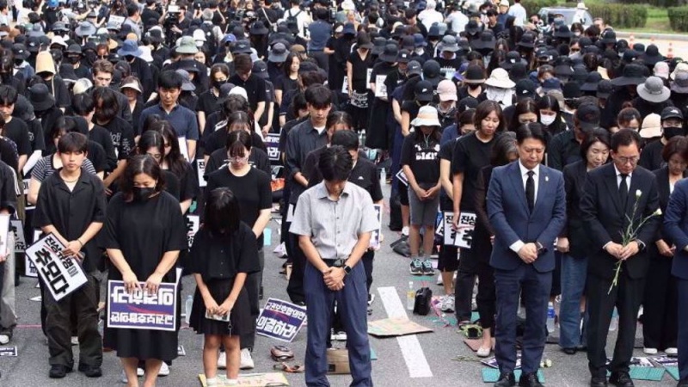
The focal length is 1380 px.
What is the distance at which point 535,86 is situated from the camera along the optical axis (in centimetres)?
1570

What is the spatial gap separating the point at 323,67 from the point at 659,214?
11664 millimetres

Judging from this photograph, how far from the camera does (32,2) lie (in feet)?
127

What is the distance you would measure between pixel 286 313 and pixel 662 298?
3.27 meters

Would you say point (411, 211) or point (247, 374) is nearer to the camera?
point (247, 374)

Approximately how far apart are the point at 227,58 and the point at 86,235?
1066cm

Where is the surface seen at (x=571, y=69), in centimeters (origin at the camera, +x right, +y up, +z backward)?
(302, 165, -1833)

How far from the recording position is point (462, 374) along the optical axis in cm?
1114

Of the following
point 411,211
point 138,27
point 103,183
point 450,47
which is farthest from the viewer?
point 138,27

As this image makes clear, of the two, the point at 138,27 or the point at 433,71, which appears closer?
the point at 433,71

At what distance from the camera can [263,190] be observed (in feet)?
37.0

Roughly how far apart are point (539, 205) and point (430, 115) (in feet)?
12.1

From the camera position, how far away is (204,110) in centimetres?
1577

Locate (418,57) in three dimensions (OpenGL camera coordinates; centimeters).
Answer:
(105, 193, -1955)

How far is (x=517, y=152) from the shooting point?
448 inches

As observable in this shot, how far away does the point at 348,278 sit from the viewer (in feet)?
33.2

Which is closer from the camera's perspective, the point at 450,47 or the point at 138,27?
the point at 450,47

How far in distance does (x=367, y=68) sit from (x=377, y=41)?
44cm

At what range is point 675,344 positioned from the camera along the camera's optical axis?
11.9m

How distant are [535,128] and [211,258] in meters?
2.67

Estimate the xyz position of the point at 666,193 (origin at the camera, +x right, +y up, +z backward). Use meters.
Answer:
(2.70, 0.00, -11.59)

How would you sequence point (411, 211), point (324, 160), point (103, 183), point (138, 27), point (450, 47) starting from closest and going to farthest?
point (324, 160), point (103, 183), point (411, 211), point (450, 47), point (138, 27)

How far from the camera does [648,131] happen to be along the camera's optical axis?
13.0 meters
